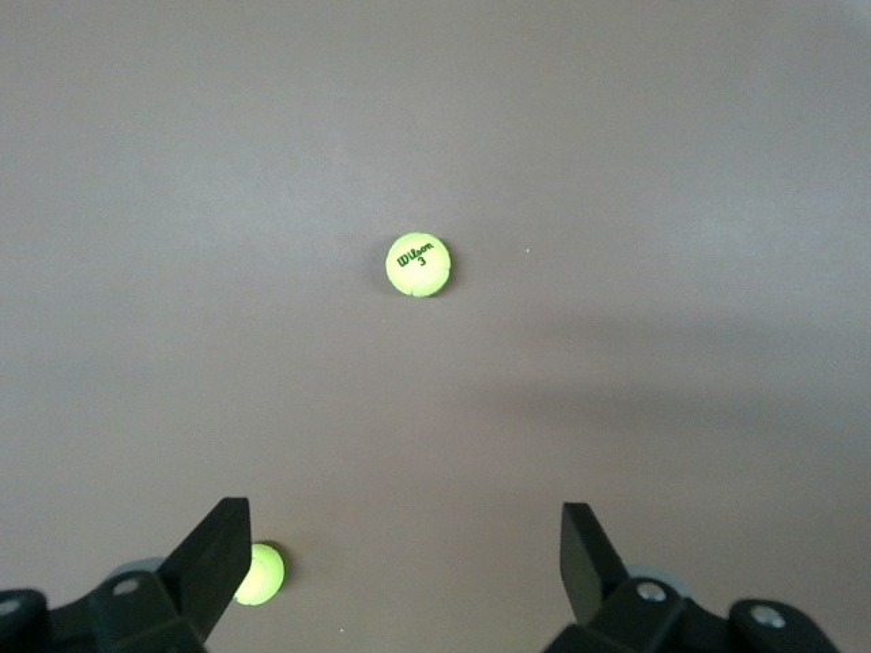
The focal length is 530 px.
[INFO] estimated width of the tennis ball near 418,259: 0.07 m.
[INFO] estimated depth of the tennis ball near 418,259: 0.54 m.
